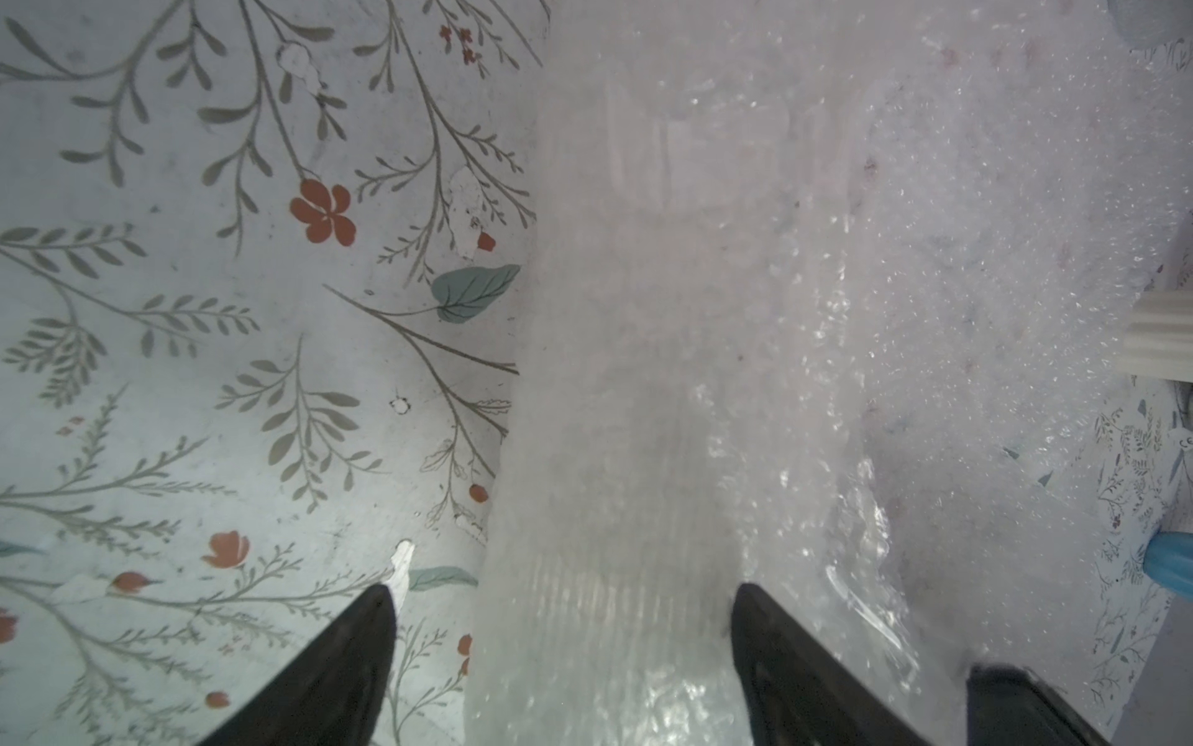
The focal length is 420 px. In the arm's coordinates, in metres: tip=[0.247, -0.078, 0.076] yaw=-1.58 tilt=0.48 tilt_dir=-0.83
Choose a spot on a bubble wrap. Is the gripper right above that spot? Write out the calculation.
Bubble wrap: at (859, 206)
Spot straight below the gripper: (504, 484)
Error right in the picture ≈ 0.175 m
Error up in the picture ≈ 0.107 m
Picture right, in the arm's axes = (cos(yaw), sin(yaw)) = (cos(-1.58), sin(-1.58)) = (-0.009, -1.000)
Picture up, in the arm's axes = (-sin(yaw), cos(yaw)) = (1.000, -0.009)
Move = error right * picture right + error up * picture up = 0.175 * (-0.009, -1.000) + 0.107 * (1.000, -0.009) = (0.105, -0.176) m
Goal = tip + move = (0.247, -0.078) + (0.105, -0.176) = (0.352, -0.254) m
Distance to move = sqrt(0.105^2 + (-0.176)^2) = 0.205 m
Lined up (within 0.02 m)? 0.205 >= 0.02, so no
